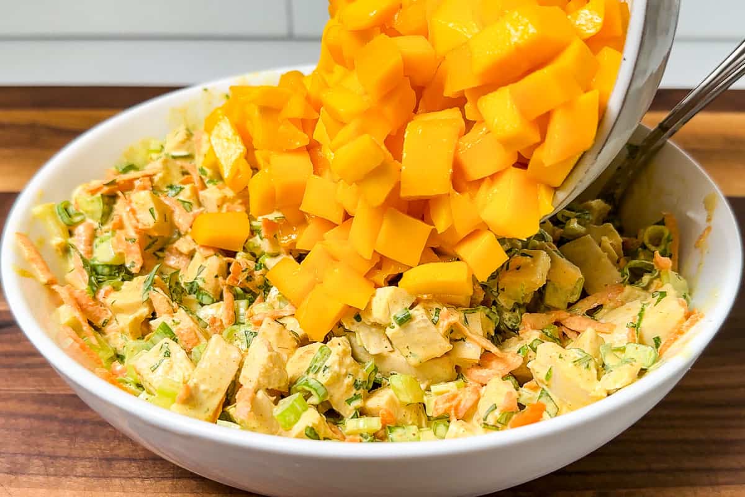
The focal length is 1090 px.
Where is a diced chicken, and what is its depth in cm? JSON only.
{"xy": [209, 381], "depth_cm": 31.7}
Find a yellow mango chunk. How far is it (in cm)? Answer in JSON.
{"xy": [519, 42], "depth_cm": 29.6}
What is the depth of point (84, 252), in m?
0.383
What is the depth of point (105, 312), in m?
0.362
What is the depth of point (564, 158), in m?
0.308
